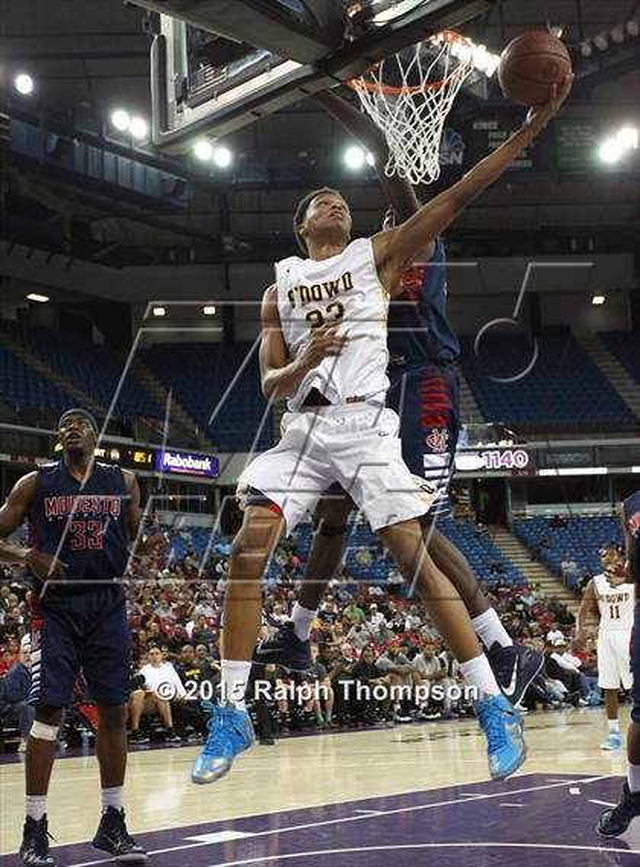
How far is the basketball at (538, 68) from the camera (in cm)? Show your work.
Edges: (534, 29), (534, 107)
Real size ≈ 27.8 cm
Apparent size = 107 - 29 = 78 px
Focal length ≈ 1090 px
Depth = focal length * real size / apparent size = 1090 * 27.8 / 78 = 388.5 cm
